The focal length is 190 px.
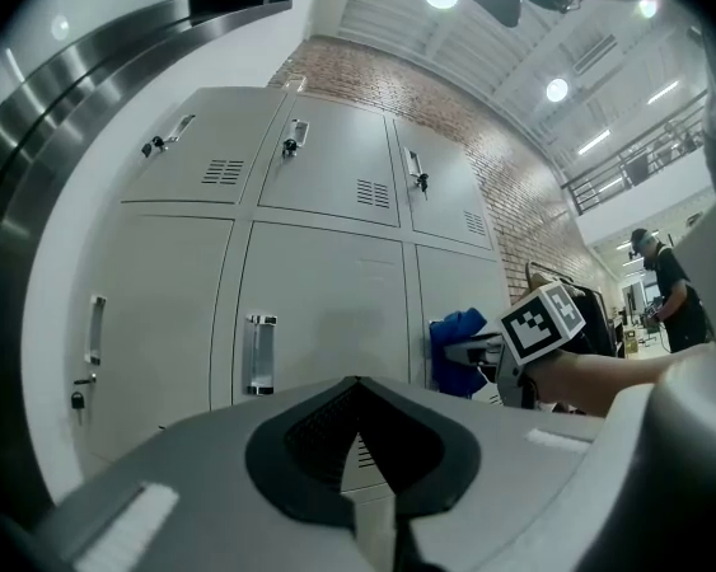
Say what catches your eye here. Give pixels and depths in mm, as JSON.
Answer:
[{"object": "cloth", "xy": [461, 337], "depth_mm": 279}]

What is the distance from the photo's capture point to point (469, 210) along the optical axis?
0.46m

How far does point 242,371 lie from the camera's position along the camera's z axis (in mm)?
221

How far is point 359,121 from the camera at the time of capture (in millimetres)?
432

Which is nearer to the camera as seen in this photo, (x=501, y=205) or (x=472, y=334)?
(x=472, y=334)

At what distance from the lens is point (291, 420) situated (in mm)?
61

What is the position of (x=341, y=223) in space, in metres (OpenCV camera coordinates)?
(-0.029, -0.110, 0.325)

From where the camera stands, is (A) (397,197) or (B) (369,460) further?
(A) (397,197)

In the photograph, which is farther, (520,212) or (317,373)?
(520,212)

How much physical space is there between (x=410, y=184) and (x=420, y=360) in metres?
0.38

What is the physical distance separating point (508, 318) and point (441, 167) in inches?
19.23

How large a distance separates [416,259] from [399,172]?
23.0 cm

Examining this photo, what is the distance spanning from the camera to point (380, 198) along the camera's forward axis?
1.207 ft

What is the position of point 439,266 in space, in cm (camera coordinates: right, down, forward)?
(16.3, -4.0, 36.6)

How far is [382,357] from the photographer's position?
0.28 m

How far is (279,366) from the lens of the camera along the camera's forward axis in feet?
0.78

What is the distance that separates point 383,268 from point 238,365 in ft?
0.87

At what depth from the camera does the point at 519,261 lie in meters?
1.33
